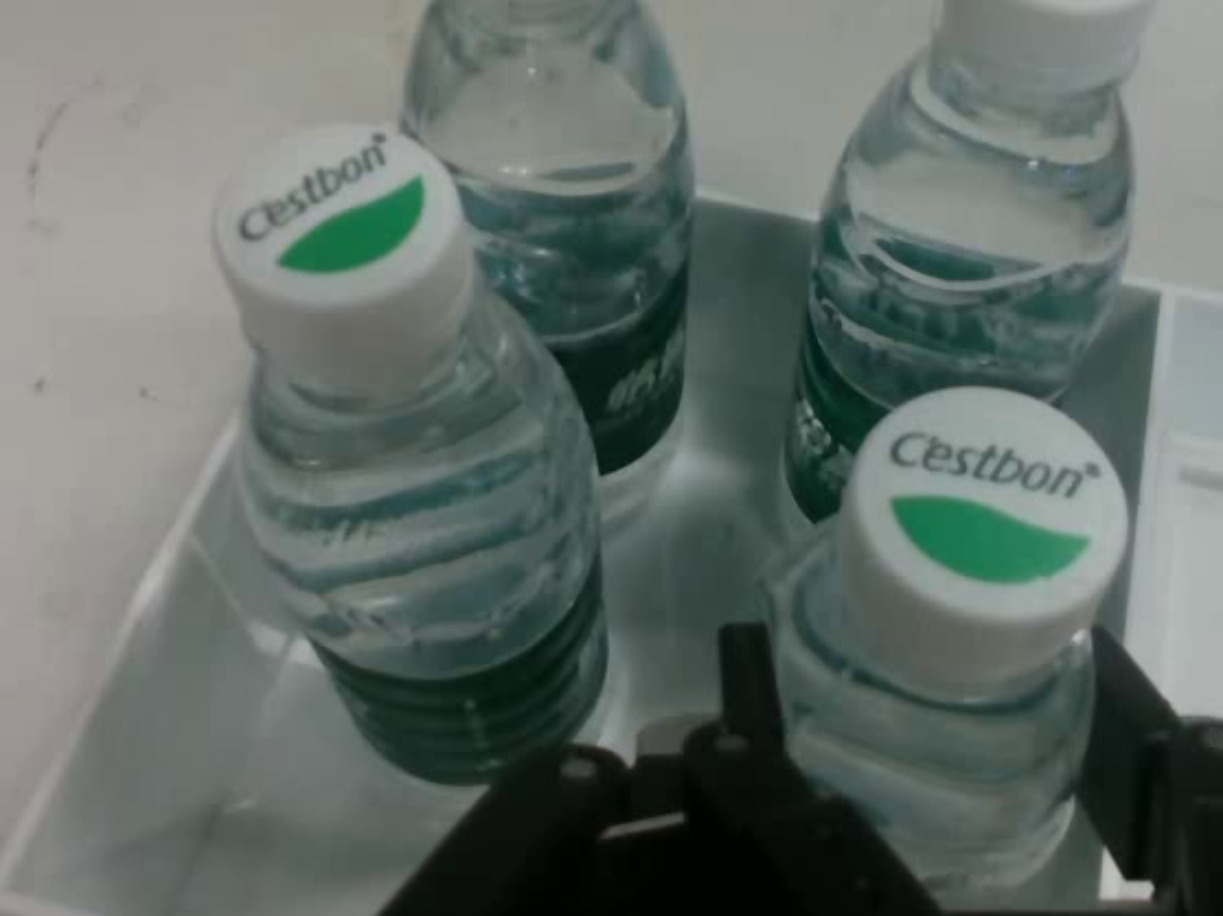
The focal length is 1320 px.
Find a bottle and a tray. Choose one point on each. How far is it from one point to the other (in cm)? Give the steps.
Bottle: at (417, 459), depth ≈ 19.8 cm
Tray: at (215, 831), depth ≈ 31.6 cm
Difference across the image ≈ 11.4 cm
Depth difference = 31.6 - 19.8 = 11.8 cm
Total distance = sqrt(difference across the image^2 + depth difference^2) = sqrt(11.4^2 + 11.8^2) = 16.4 cm
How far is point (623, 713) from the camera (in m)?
0.333
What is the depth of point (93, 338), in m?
0.392
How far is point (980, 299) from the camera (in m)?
0.246
